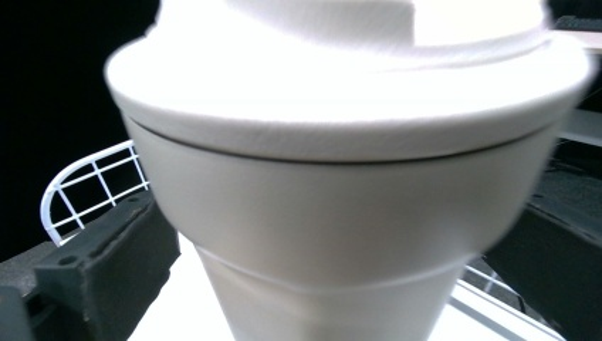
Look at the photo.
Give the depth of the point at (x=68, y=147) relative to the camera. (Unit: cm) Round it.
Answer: 88
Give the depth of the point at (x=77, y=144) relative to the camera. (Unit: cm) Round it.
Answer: 88
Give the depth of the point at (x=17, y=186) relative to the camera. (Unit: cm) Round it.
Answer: 86
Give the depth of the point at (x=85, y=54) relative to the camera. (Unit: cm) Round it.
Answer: 77
